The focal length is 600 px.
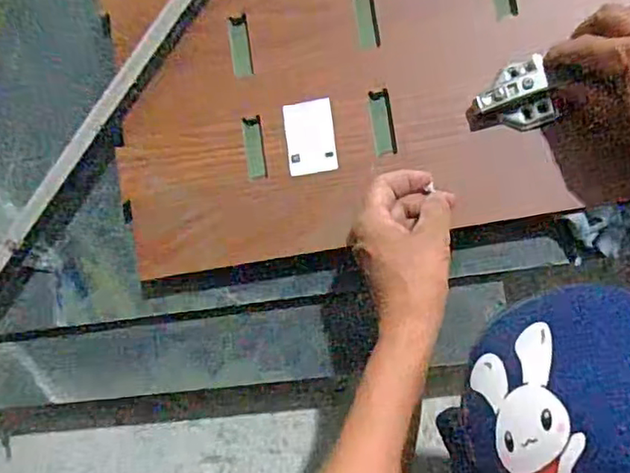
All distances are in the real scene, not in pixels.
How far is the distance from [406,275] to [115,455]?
0.448 m

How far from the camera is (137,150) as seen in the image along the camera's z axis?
20.76 inches

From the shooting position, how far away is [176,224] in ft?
1.726

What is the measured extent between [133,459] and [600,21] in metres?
0.609

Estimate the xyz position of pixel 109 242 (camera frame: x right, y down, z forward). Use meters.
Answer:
(-0.183, 0.005, 0.552)

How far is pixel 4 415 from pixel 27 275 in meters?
0.170

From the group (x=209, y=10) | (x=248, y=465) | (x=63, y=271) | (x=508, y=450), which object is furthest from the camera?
(x=248, y=465)

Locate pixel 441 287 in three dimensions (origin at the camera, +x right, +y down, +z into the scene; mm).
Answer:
(81, 33, 381)

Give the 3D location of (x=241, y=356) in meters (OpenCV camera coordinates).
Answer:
(-0.067, 0.112, 0.564)

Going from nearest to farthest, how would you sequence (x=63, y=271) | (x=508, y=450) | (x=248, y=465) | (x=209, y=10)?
(x=508, y=450) → (x=209, y=10) → (x=63, y=271) → (x=248, y=465)

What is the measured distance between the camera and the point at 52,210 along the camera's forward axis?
543 millimetres

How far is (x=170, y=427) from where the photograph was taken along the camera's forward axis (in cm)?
65.2

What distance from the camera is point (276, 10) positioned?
1.709ft

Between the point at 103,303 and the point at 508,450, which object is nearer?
the point at 508,450

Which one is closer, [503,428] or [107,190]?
[503,428]

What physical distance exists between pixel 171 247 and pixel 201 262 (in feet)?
0.093

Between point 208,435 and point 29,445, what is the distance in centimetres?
21.3

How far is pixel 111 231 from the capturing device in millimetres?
550

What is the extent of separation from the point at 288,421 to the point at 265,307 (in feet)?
0.524

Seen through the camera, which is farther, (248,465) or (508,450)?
(248,465)

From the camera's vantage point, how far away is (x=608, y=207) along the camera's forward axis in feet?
1.422

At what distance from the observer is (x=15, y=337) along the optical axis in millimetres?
582

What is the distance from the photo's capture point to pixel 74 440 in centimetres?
67.9
